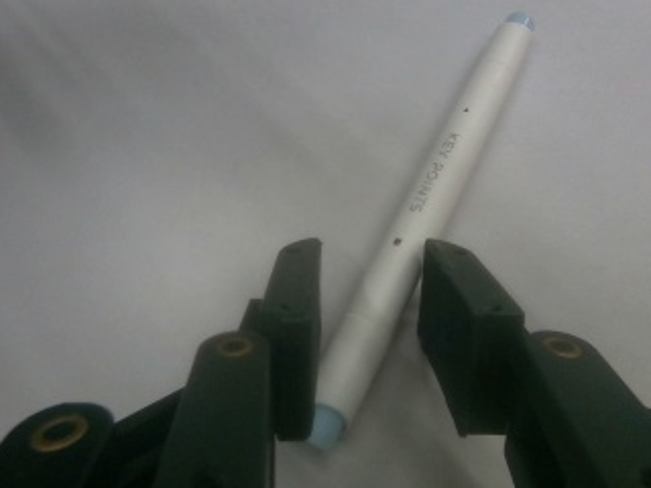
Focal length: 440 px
please estimate depth for the white pen @ (428, 173)
Measure in inches.
4.8 inches
Is pixel (536, 358) farther from the camera than pixel (365, 49)?
no
What's the camera depth reading for pixel (57, 123) (inches)?
5.5 inches
From where the camera sits, does pixel (605, 53) lie nearer than pixel (515, 452)?
no
What's the range from the camera to pixel (269, 253) (inches)?
4.7 inches
Range to pixel (472, 346) (inches)?
2.7 inches
Report the point-to-point distance between the white pen @ (428, 173) and pixel (536, 358). Measure in inches.
2.7 inches
